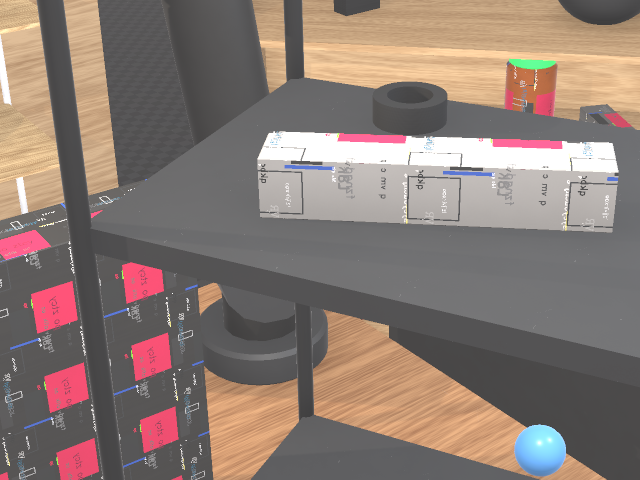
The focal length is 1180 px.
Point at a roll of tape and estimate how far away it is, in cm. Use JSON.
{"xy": [410, 108], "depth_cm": 78.4}
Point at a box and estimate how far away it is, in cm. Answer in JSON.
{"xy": [439, 181], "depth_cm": 66.2}
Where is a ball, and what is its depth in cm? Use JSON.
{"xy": [540, 450], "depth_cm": 96.6}
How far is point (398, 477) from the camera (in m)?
0.967
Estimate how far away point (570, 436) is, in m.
1.294
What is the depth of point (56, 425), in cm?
82.9
